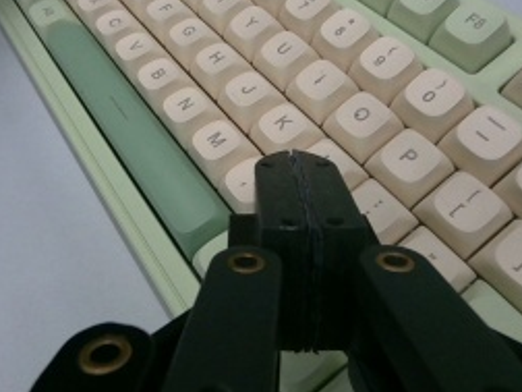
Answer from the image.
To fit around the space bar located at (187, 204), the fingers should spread 0.7 in.
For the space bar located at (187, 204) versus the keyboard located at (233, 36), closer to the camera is the space bar.
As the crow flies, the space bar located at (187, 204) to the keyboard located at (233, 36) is 2.8 in.
